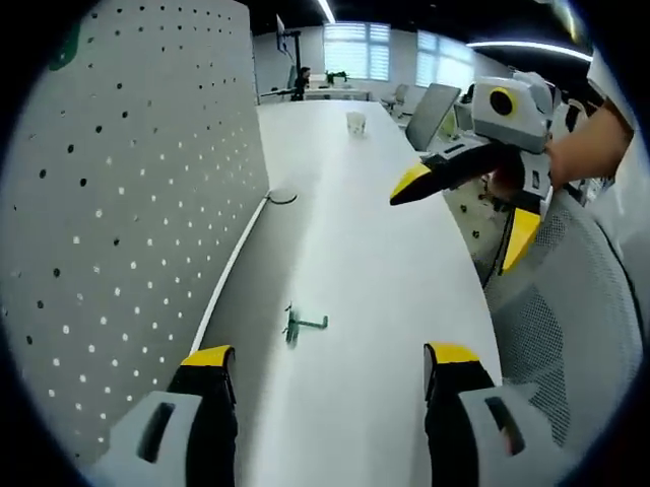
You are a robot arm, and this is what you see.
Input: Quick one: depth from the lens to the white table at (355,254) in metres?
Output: About 0.292 meters.
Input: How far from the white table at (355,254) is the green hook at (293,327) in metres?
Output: About 0.131 meters.
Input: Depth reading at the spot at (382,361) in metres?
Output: About 0.189 meters.
